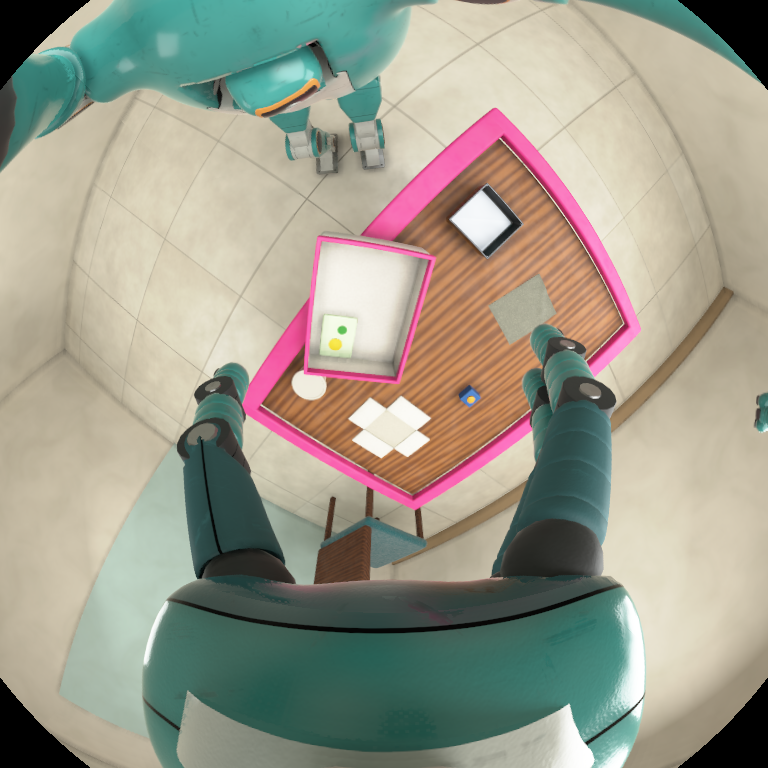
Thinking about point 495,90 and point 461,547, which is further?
point 461,547

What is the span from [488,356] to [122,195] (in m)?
2.091

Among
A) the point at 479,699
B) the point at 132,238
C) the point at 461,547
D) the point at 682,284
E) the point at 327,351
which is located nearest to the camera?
the point at 479,699

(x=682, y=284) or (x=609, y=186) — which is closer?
(x=609, y=186)

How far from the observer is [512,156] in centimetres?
46.5

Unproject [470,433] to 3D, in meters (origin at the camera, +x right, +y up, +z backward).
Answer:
(0.271, -0.155, -0.877)

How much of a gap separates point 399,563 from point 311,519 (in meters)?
1.078

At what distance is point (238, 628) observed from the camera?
0.025 m

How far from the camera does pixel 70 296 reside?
1.217 m

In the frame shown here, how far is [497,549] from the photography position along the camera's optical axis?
194.8 centimetres

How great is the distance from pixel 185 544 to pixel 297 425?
5.314 feet

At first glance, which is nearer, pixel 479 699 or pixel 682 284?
pixel 479 699

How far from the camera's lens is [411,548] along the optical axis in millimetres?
1761

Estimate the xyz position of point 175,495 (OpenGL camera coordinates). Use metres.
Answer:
(-1.551, -0.830, -1.670)

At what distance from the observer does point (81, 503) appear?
1049 mm

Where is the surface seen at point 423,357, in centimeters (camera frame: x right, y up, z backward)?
(10.1, 6.8, -73.9)

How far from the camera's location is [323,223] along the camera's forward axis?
117.3 cm

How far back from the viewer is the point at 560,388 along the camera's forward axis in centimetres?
7.7

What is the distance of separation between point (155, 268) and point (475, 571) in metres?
3.099

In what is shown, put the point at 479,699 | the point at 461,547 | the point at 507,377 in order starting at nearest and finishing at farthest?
the point at 479,699, the point at 507,377, the point at 461,547

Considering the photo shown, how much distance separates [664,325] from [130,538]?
393.9 cm

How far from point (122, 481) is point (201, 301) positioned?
1441 mm

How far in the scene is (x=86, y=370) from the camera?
1563mm
